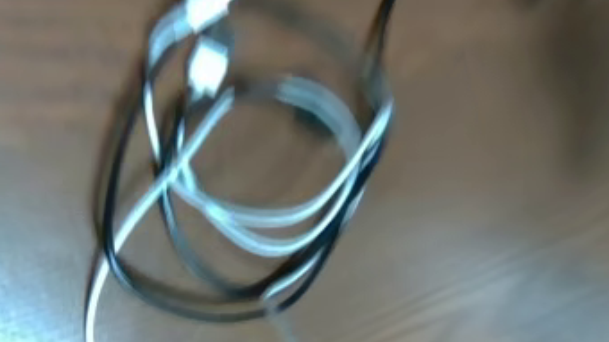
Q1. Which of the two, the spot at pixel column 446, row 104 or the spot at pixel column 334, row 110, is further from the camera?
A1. the spot at pixel column 446, row 104

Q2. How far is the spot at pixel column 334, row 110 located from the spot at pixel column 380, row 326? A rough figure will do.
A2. 0.15 metres

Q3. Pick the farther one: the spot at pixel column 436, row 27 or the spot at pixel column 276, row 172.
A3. the spot at pixel column 436, row 27

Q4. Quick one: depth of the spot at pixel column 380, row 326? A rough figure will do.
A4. 0.36 metres

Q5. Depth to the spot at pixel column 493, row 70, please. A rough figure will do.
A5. 0.39 metres

